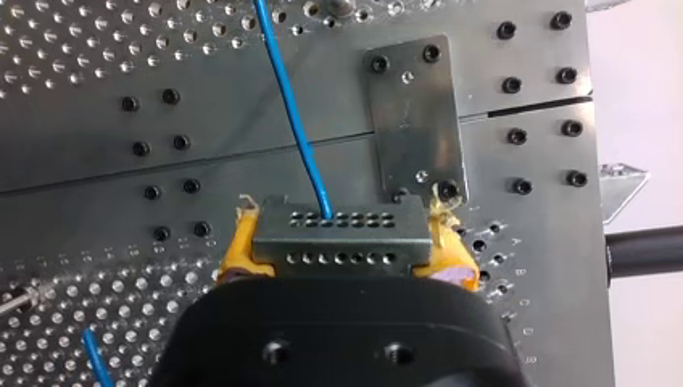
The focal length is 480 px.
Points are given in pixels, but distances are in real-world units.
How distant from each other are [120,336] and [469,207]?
0.903 ft

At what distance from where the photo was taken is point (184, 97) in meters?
0.321

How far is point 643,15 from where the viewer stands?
28.0cm

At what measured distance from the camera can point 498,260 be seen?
1.008 feet

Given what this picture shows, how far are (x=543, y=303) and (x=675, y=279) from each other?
96 millimetres

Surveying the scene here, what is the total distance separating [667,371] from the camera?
0.336m

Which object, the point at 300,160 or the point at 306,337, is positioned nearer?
the point at 306,337

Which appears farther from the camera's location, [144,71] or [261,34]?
[144,71]

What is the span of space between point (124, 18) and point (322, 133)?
15.1cm

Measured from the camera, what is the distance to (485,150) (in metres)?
0.292

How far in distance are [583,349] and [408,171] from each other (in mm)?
158

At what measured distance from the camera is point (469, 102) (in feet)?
0.947

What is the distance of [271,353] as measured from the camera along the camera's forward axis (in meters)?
0.074

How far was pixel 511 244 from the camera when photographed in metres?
0.301

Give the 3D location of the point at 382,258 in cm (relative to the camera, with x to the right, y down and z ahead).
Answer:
(1.0, 1.4, 11.6)

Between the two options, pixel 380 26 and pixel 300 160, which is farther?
pixel 300 160

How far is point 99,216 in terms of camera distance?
0.351 meters

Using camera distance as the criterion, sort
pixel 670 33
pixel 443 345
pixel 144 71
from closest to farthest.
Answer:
pixel 443 345 → pixel 670 33 → pixel 144 71

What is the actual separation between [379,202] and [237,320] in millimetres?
237

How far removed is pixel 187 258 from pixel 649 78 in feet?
1.050

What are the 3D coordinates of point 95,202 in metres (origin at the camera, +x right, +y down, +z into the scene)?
(-0.176, 0.002, 0.349)

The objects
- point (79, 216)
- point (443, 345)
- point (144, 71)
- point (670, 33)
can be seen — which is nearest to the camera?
point (443, 345)

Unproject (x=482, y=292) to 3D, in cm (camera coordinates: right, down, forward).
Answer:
(9.2, 6.0, 31.1)
